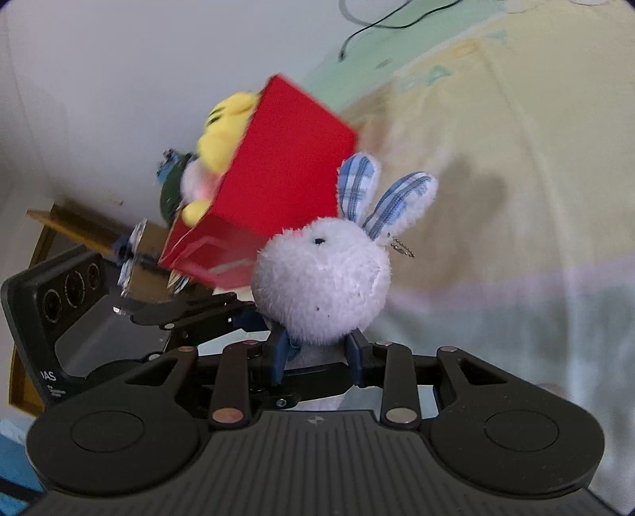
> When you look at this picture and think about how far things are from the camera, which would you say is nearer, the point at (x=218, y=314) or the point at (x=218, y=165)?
The point at (x=218, y=314)
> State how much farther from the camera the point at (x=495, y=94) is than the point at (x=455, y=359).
11 centimeters
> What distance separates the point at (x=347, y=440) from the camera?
5 centimeters
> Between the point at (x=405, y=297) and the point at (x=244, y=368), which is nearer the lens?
The point at (x=244, y=368)
